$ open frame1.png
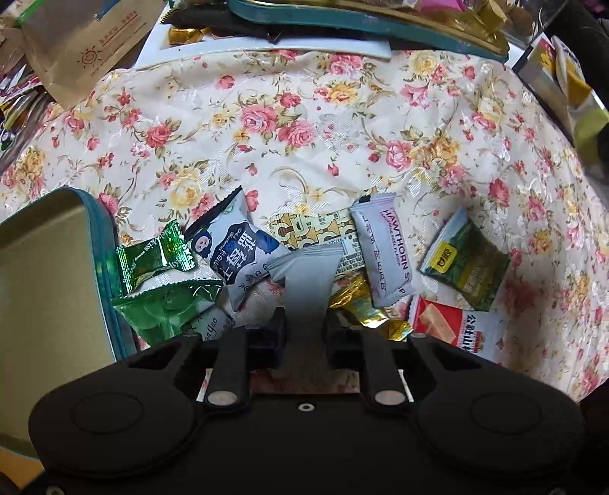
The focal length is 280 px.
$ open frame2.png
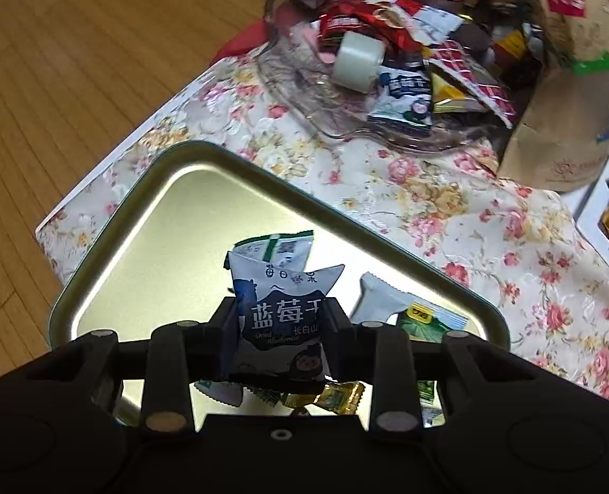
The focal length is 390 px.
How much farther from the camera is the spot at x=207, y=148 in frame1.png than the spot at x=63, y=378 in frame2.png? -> 11 cm
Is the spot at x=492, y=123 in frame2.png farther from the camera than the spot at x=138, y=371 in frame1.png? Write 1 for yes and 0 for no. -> 1
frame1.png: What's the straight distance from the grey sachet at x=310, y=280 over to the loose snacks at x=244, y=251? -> 4 cm
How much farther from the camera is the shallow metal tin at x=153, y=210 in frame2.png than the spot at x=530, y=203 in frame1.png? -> 10 cm
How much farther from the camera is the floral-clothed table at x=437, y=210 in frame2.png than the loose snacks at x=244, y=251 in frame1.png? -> 14 cm
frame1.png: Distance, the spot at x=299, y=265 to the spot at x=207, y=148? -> 11 cm
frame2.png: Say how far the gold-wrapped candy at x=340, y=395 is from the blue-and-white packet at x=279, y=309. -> 14 cm
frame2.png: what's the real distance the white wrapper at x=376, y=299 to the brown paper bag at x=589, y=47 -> 24 cm
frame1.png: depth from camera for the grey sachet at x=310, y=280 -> 14 cm
